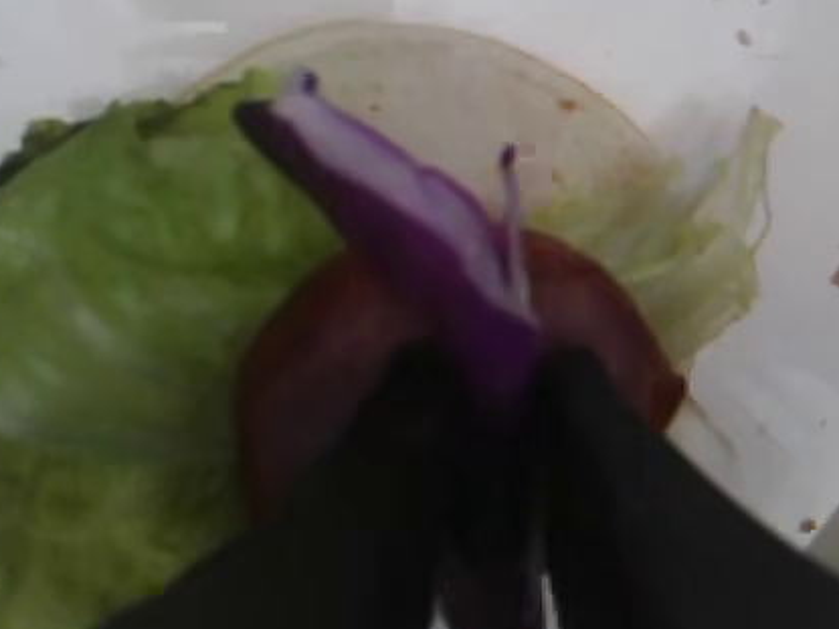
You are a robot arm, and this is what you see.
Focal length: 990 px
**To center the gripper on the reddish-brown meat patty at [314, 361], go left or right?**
left

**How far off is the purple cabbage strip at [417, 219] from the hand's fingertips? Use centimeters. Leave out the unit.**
2.9

